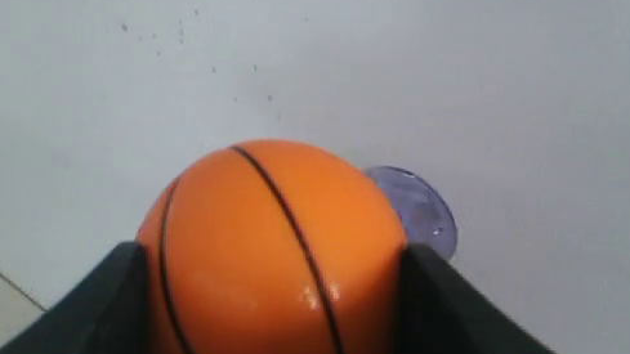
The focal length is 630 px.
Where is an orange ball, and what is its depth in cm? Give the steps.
Location: (273, 242)
Edge pixels: (151, 303), (395, 288)
Size in pixels = sqrt((395 - 151)^2 + (303 - 288)^2) = 244 px
Physical size ≈ 4.2 cm
Depth = focal length * physical size / size in pixels = 630 * 4.2 / 244 = 10.8 cm
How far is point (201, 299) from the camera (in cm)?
10.3
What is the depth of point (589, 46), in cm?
14.9
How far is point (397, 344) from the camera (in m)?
0.113
